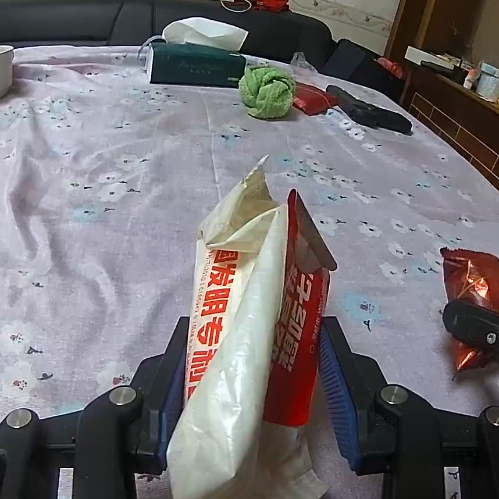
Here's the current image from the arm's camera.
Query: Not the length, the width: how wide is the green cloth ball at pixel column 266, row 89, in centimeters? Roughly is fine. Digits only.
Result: 7
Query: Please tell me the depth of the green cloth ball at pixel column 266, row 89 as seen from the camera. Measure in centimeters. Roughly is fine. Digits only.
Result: 42
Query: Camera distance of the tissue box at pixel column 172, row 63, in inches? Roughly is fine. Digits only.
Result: 18
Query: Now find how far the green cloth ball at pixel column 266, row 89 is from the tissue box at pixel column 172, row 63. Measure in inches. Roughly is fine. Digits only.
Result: 6
